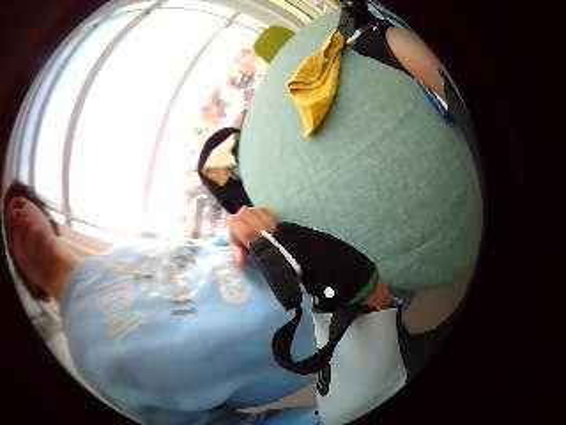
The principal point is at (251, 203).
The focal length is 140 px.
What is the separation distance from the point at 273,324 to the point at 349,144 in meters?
0.248

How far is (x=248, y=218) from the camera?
0.227 meters

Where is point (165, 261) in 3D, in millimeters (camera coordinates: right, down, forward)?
(-156, 106, 212)

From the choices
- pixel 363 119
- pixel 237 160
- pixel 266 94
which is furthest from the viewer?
pixel 237 160

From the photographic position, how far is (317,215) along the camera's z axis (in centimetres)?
18.8

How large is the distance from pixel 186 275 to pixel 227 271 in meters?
0.067

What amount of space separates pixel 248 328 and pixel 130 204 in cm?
181.1

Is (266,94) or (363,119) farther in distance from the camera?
(266,94)

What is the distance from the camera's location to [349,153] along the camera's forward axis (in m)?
0.155

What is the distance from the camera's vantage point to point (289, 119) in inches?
11.02

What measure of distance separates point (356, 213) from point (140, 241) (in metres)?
0.412

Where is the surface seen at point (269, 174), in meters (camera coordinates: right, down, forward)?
(0.043, -0.066, 0.310)

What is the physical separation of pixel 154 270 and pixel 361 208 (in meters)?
0.316

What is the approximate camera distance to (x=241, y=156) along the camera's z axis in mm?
480

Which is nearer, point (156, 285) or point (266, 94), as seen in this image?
point (156, 285)

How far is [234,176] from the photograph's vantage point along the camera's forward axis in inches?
31.14

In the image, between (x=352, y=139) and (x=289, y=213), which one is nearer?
(x=352, y=139)

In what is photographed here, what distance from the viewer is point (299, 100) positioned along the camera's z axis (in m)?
0.245

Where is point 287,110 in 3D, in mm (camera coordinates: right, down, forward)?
(89, -226, 289)

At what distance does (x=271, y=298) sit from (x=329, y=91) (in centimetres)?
32.8

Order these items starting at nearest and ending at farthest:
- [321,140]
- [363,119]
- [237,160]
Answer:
1. [363,119]
2. [321,140]
3. [237,160]

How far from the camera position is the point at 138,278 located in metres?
0.158

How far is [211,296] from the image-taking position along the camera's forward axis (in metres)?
0.156
